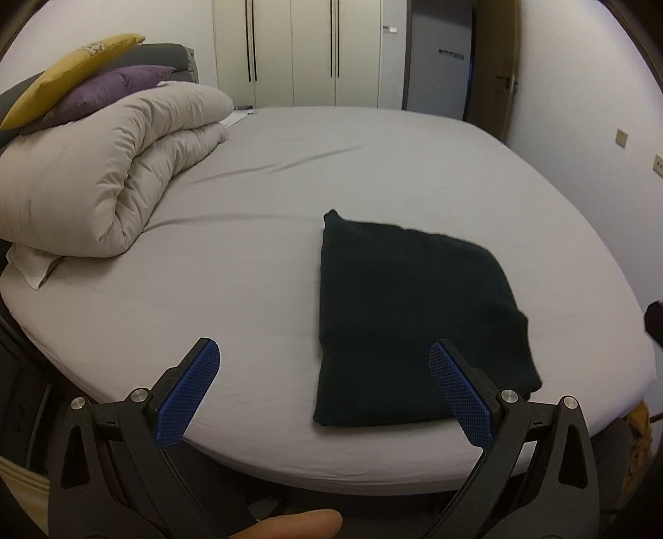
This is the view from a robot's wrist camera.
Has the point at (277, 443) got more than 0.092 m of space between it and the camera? yes
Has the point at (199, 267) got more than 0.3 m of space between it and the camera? yes
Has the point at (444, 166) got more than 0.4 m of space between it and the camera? yes
